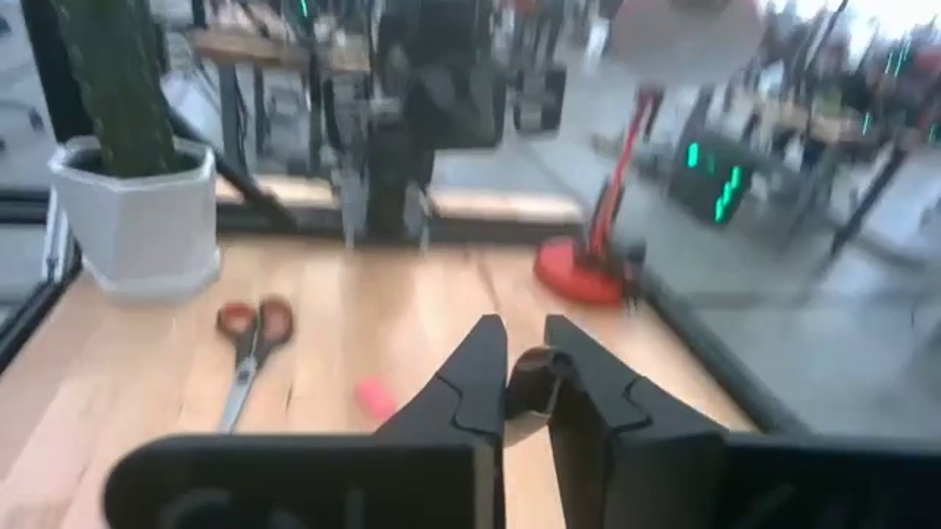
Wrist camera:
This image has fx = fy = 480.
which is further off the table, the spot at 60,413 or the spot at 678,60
The spot at 678,60
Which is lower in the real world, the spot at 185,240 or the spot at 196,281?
The spot at 196,281
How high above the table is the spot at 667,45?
334 millimetres
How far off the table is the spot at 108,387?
0 millimetres
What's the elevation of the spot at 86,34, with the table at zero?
258 millimetres
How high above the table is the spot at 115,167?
138 millimetres
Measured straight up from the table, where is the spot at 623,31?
338 millimetres
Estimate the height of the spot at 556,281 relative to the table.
15 millimetres
